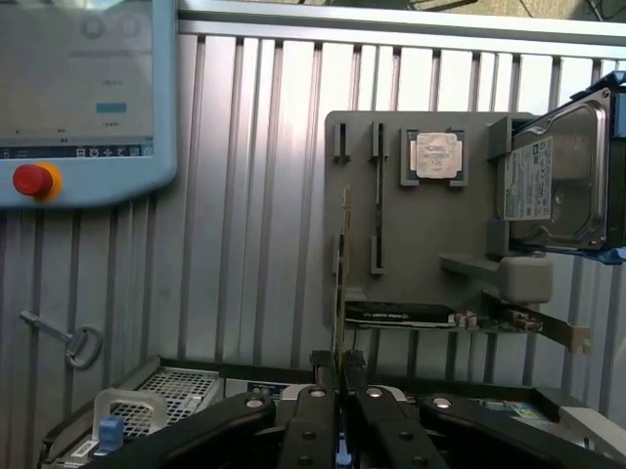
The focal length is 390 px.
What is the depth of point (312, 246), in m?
0.390
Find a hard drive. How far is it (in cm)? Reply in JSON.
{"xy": [559, 200], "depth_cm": 27.2}
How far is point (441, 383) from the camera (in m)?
0.381
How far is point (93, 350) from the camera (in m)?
0.396
